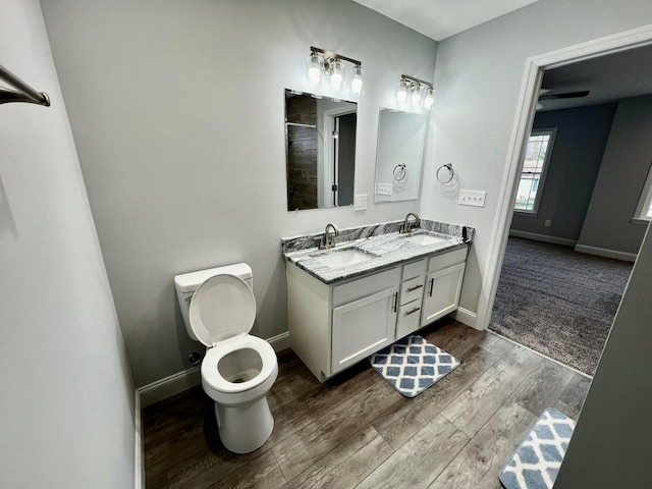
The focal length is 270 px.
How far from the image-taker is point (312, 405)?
5.43ft

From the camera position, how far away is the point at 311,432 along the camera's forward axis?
149cm

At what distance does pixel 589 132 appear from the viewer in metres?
4.50

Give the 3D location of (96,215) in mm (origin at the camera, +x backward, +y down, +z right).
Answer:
(-1312, -142, -1127)

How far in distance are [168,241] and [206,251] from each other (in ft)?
0.69

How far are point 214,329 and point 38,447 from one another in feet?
3.65

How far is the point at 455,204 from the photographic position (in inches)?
95.3

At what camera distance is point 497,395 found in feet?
5.67

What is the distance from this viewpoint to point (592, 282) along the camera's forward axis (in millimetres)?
3412

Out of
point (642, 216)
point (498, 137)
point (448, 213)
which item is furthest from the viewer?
point (642, 216)

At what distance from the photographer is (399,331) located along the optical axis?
205cm

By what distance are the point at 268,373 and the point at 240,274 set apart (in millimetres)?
606

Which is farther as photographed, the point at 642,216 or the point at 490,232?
the point at 642,216

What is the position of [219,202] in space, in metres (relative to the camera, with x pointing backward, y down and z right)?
(-1.62, -0.26, -0.65)

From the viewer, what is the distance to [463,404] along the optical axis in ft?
5.45

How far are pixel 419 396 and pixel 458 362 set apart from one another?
501 millimetres

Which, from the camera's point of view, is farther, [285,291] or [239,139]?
[285,291]

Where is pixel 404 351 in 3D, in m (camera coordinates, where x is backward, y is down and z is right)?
(-2.11, 0.85, 0.62)

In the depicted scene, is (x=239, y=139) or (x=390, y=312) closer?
(x=239, y=139)

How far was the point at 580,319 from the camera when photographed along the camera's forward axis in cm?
259

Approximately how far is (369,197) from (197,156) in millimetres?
1353

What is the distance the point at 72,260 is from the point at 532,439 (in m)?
2.27

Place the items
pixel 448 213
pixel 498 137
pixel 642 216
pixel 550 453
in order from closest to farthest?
pixel 550 453, pixel 498 137, pixel 448 213, pixel 642 216
